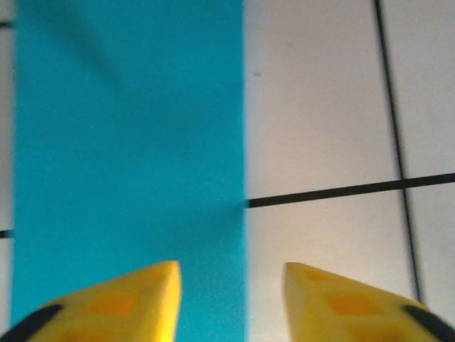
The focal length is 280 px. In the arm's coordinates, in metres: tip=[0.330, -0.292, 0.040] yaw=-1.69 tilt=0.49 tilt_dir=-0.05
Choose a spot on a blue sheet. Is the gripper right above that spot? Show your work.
Blue sheet: at (129, 146)
Where the gripper would land: (232, 250)
Offset right in the picture ≈ -0.048 m
Offset up in the picture ≈ 0.048 m
Picture right, in the arm's axes = (cos(yaw), sin(yaw)) = (cos(-1.69), sin(-1.69)) = (-0.119, -0.993)
Picture up, in the arm's axes = (-sin(yaw), cos(yaw)) = (0.993, -0.119)
Move = offset right × picture right + offset up × picture up = -0.048 × (-0.119, -0.993) + 0.048 × (0.993, -0.119) = (0.053, 0.042) m
New position = tip + move = (0.330, -0.292) + (0.053, 0.042) = (0.383, -0.250) m
Length of the move = √(0.053² + 0.042²) = 0.068 m
Lined up (within 0.02 m)? 0.068 ≥ 0.02, so no
